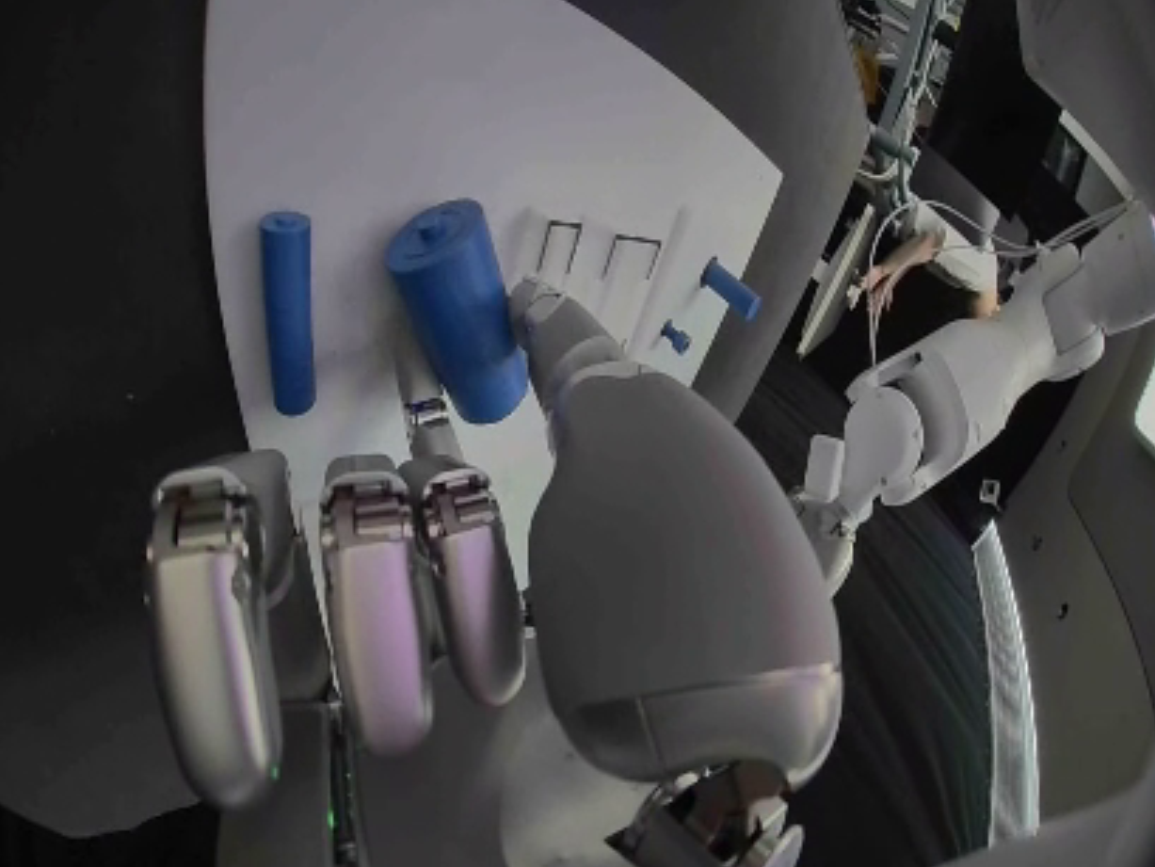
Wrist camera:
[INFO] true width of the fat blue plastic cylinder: 3.3 cm.
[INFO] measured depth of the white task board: 8.8 cm.
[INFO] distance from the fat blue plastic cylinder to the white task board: 6.4 cm.
